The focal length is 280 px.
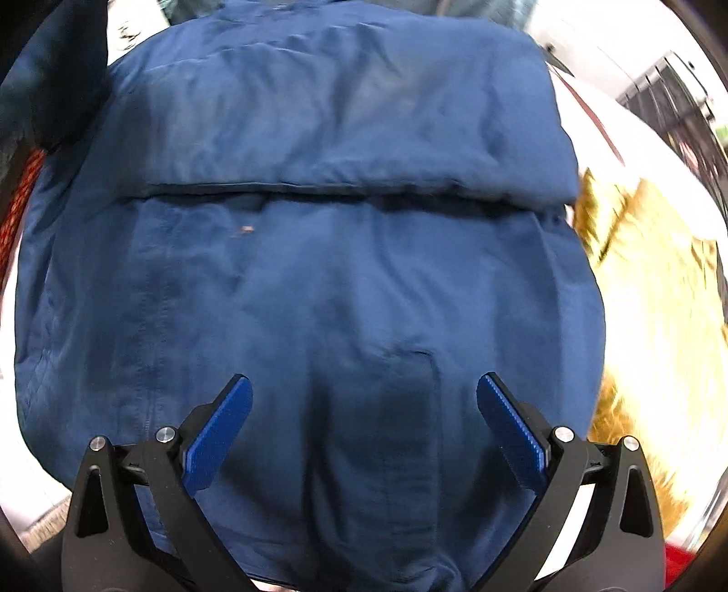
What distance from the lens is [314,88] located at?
6.91 inches

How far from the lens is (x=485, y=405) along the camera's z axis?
98mm

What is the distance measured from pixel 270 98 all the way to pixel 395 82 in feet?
0.330

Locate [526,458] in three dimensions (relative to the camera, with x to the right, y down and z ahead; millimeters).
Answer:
(50, 50, 63)

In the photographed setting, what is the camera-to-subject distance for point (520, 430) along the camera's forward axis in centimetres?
7.0

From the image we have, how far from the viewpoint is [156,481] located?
4.2 centimetres

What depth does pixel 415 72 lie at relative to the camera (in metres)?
0.173

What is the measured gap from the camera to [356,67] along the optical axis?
175 millimetres

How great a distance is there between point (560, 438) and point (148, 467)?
0.376 ft

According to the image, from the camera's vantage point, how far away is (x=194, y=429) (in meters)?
0.068

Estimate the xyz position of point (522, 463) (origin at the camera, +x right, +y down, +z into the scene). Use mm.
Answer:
(50, 53, 65)

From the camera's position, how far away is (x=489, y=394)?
0.096 metres

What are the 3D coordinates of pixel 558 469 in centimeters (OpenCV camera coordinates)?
(5.1, 4.5, 4.8)

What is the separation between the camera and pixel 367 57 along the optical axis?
175mm

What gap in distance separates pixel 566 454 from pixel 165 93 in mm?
389
